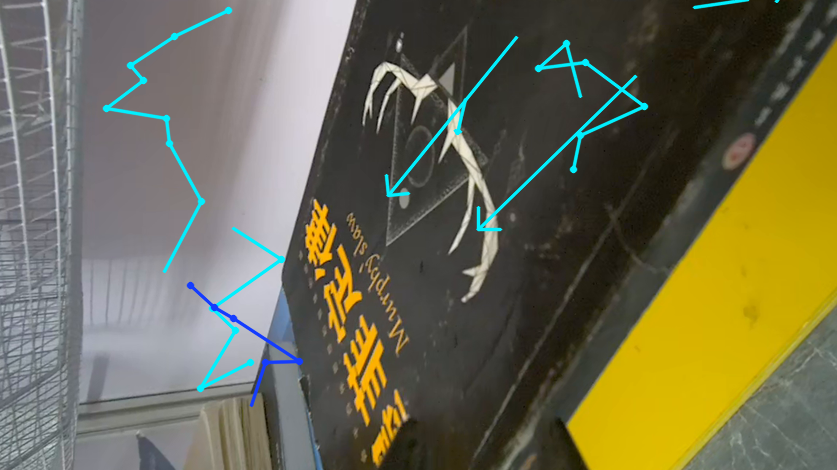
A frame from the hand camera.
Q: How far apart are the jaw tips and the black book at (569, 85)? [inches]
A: 2.7
